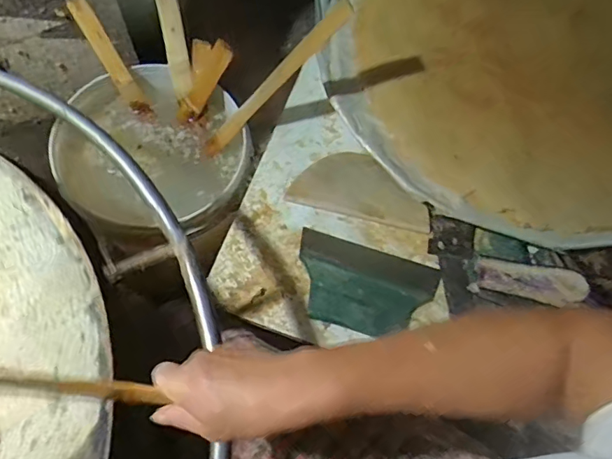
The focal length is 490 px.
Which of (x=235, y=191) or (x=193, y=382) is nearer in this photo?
(x=193, y=382)

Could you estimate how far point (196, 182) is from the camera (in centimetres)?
75.1

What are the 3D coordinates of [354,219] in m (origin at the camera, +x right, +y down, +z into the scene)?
(0.071, -0.015, 0.727)

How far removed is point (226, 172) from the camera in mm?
765

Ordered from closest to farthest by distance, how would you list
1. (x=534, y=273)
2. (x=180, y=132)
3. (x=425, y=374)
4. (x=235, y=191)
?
(x=425, y=374)
(x=534, y=273)
(x=235, y=191)
(x=180, y=132)

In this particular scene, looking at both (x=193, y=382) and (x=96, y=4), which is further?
(x=96, y=4)

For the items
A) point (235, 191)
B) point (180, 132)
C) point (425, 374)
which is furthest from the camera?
point (180, 132)

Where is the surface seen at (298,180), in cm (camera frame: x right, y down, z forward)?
(-1.2, -7.4, 73.8)

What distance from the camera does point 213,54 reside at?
735 mm

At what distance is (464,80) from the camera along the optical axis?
0.846m

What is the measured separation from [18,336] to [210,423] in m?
0.205

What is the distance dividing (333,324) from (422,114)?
36.6 cm

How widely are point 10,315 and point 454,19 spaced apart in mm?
800

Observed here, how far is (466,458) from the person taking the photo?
1.599 feet

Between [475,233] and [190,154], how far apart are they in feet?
1.481

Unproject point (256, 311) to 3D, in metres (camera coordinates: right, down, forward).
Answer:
(-0.065, 0.107, 0.650)

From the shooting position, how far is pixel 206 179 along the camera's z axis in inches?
29.64

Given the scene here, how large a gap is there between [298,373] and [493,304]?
380 millimetres

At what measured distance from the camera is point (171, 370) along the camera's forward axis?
38.8cm

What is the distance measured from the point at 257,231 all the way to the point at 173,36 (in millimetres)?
328

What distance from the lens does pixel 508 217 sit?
0.670m

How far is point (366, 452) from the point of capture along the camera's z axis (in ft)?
1.652

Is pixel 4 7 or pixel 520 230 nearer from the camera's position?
pixel 520 230
